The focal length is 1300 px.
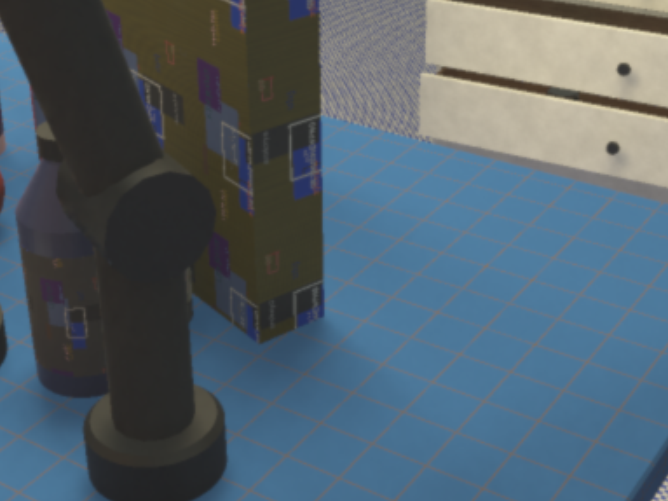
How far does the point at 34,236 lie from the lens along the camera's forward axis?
2.304 feet

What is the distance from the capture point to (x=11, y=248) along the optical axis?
0.900 m

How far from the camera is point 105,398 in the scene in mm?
692

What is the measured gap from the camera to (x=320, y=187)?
77.5cm

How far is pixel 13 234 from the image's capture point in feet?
3.010

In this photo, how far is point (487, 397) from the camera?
2.459ft

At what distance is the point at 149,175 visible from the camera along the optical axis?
1.900 feet

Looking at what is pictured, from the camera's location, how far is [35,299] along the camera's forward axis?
72.6 centimetres

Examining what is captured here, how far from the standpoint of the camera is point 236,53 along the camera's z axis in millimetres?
708
